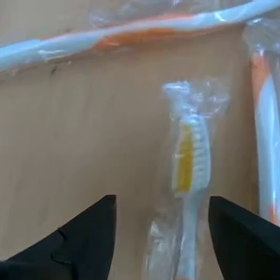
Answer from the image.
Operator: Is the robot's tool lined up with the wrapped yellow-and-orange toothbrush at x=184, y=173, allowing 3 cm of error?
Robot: yes
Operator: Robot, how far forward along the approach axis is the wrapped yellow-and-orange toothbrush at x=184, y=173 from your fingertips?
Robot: roughly 9 mm
